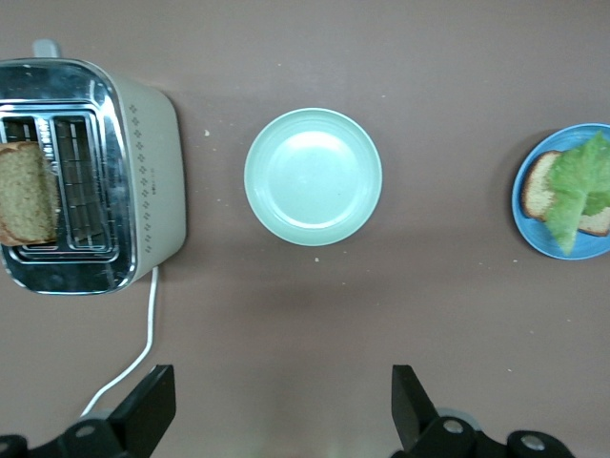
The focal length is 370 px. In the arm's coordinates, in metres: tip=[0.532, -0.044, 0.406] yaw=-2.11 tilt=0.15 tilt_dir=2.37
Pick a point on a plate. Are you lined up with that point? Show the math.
Plate: pixel (312, 174)
Spot straight below the gripper: (310, 211)
Error right in the image ≈ 0.003 m
Error up in the image ≈ 0.055 m
Image right, in the arm's axes = (cos(yaw), sin(yaw)) = (cos(-2.11), sin(-2.11)) = (-0.513, -0.858)
Image up, in the arm's axes = (-sin(yaw), cos(yaw)) = (0.858, -0.513)
Move = error right · image right + error up · image up = 0.003 · (-0.513, -0.858) + 0.055 · (0.858, -0.513) = (0.046, -0.031) m
Goal = tip + move = (0.532, -0.044) + (0.046, -0.031) = (0.578, -0.075) m
Distance to move = √(0.046² + (-0.031)²) = 0.055 m
Lined up (within 0.02 m)? 0.055 ≥ 0.02, so no
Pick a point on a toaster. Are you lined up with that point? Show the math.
Toaster: pixel (105, 129)
Spot straight below the gripper: (310, 211)
Error right in the image ≈ -0.200 m
Error up in the image ≈ 0.118 m
Image right, in the arm's axes = (cos(yaw), sin(yaw)) = (cos(-2.11), sin(-2.11)) = (-0.513, -0.858)
Image up, in the arm's axes = (-sin(yaw), cos(yaw)) = (0.858, -0.513)
Move = error right · image right + error up · image up = -0.200 · (-0.513, -0.858) + 0.118 · (0.858, -0.513) = (0.204, 0.111) m
Goal = tip + move = (0.532, -0.044) + (0.204, 0.111) = (0.736, 0.067) m
Distance to move = √(0.204² + 0.111²) = 0.232 m
Lined up (within 0.02 m)? 0.232 ≥ 0.02, so no
